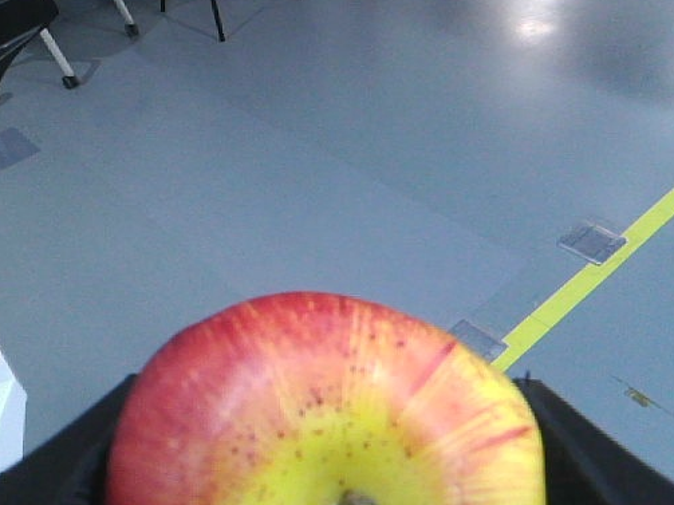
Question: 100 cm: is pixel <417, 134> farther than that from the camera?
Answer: yes

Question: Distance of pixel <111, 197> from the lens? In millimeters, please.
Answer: Looks like 2049 mm.

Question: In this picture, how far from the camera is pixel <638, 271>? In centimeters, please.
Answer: Maybe 155 cm.

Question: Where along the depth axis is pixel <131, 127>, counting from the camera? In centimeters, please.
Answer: Depth: 235 cm.

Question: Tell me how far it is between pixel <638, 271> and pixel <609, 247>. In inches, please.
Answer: I get 4 in.

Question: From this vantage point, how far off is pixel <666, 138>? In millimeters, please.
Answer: It's 1919 mm away.

